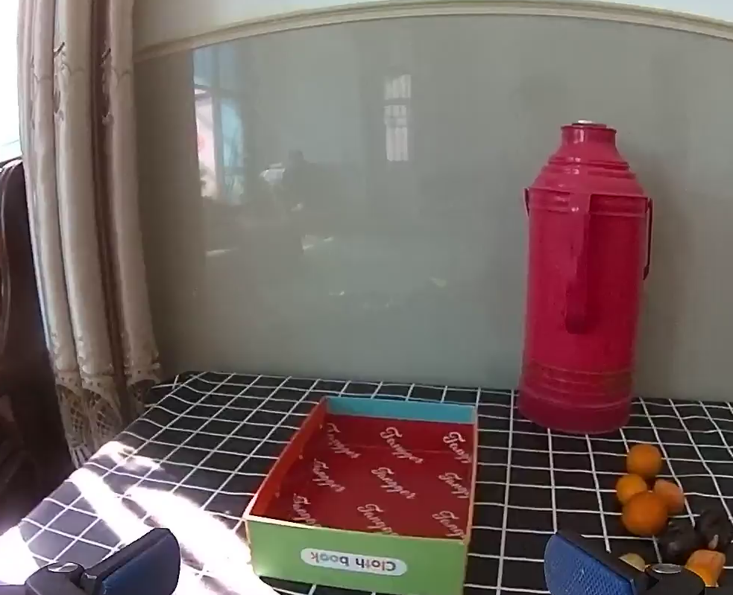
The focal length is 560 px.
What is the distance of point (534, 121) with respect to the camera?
70.6 centimetres

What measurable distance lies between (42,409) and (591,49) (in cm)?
100.7

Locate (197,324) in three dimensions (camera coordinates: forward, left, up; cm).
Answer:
(88.4, 27.5, -3.8)

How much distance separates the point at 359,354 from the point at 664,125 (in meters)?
0.555

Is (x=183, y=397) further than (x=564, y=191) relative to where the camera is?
Yes

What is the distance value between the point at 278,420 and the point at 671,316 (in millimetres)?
557

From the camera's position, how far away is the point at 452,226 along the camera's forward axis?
2.495 ft

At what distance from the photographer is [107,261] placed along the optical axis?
78.6cm

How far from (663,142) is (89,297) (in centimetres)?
83.6

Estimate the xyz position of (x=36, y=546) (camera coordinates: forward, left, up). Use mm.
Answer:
(408, 307, -214)

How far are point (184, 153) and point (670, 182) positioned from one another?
2.351 feet

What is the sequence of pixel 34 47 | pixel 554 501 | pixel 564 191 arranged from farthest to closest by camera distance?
pixel 34 47 → pixel 564 191 → pixel 554 501

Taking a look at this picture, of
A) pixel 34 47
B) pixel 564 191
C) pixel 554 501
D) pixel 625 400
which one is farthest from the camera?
pixel 34 47

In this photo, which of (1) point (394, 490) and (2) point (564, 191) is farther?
(2) point (564, 191)

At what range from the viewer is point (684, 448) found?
56.3cm

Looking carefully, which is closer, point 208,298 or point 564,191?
point 564,191

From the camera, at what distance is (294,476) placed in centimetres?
49.7

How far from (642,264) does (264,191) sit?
0.532 metres

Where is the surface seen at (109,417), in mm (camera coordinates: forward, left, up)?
(782, 397, -173)

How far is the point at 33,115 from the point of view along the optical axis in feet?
2.332

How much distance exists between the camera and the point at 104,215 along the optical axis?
30.49 inches

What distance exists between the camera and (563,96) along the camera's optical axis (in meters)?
0.689

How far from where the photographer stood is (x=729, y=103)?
626 millimetres
